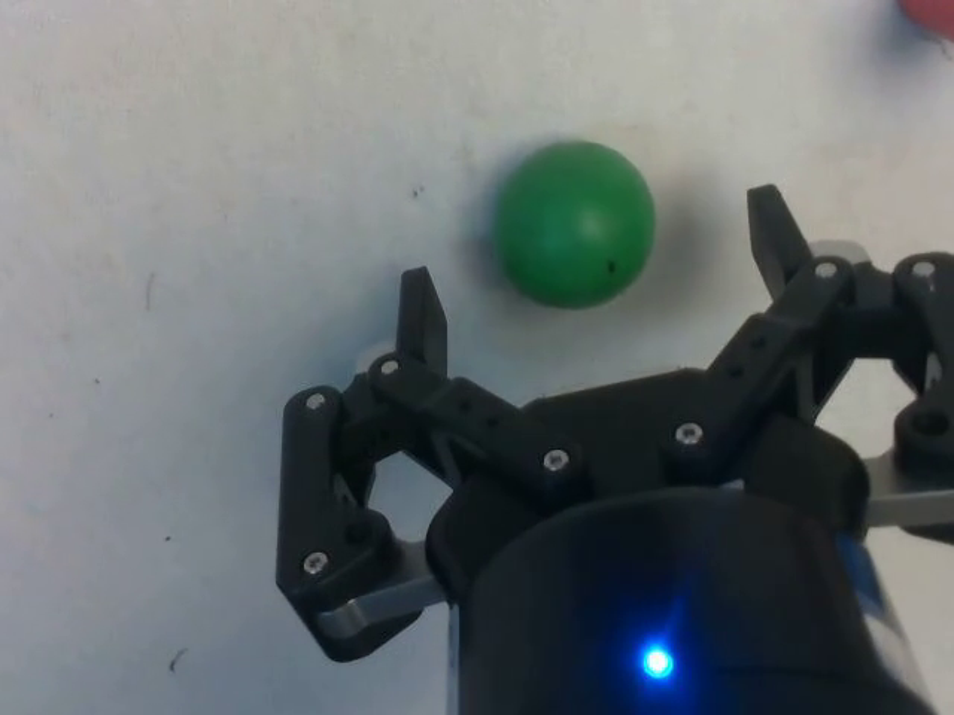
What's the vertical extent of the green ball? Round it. In this pose, the height of the green ball is 4 cm.
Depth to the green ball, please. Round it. The z-distance from the camera to the green ball is 22 cm.
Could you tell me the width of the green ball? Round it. The true width of the green ball is 4 cm.
